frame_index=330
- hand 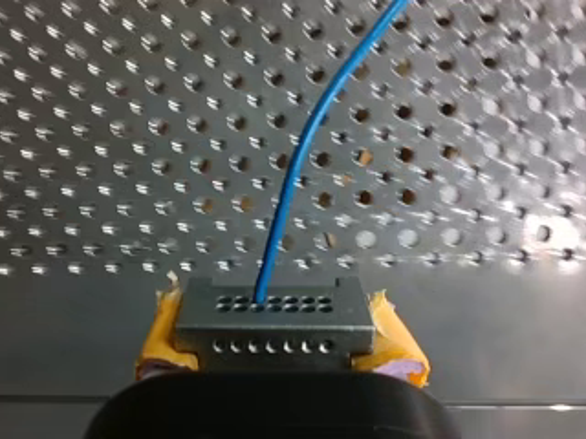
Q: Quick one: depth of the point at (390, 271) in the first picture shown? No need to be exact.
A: approximately 27 centimeters
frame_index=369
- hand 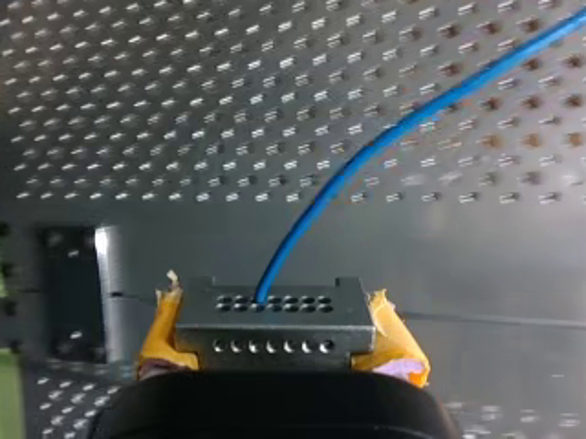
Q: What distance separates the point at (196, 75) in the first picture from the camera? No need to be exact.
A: approximately 27 centimeters
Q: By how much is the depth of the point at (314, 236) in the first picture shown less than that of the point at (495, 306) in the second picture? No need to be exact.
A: 4 centimeters
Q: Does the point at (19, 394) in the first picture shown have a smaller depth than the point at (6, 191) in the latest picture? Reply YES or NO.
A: YES
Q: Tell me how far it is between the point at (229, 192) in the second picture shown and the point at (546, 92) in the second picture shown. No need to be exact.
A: approximately 19 centimeters
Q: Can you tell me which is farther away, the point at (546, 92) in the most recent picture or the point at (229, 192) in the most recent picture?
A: the point at (229, 192) in the most recent picture
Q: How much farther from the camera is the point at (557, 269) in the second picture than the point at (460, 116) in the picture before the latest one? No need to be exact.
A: 4 centimeters
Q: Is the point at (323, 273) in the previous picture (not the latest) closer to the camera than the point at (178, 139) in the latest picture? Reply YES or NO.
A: YES
